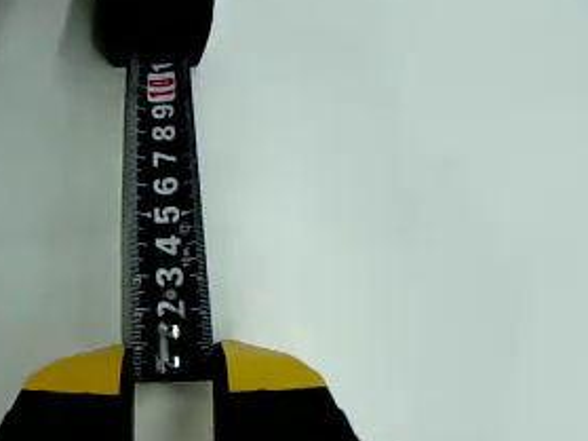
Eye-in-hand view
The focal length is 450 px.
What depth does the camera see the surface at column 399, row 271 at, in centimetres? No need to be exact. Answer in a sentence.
The z-distance from the camera to the surface at column 399, row 271 is 16 centimetres.
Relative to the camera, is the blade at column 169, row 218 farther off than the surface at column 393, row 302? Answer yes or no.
no
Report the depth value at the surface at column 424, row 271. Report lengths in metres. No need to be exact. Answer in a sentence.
Seen from the camera, the surface at column 424, row 271 lies at a depth of 0.16 metres.
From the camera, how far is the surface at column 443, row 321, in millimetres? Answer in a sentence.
In camera coordinates, the surface at column 443, row 321 has a depth of 157 millimetres.
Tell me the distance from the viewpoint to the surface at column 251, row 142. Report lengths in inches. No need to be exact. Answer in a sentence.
The camera sees the surface at column 251, row 142 at a depth of 6 inches.
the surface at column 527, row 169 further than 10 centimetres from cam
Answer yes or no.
yes
